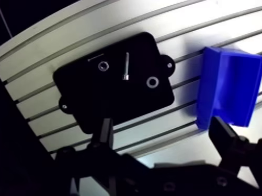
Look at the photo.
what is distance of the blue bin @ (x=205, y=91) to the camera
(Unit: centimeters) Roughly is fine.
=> 37 cm
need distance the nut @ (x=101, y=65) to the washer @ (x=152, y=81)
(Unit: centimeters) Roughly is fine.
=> 10 cm
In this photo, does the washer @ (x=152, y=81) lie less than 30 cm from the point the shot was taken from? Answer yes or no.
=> no
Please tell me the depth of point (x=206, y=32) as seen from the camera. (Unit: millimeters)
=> 354 mm
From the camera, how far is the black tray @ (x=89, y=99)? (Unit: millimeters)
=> 384 mm
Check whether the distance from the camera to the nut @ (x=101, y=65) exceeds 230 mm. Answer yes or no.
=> yes
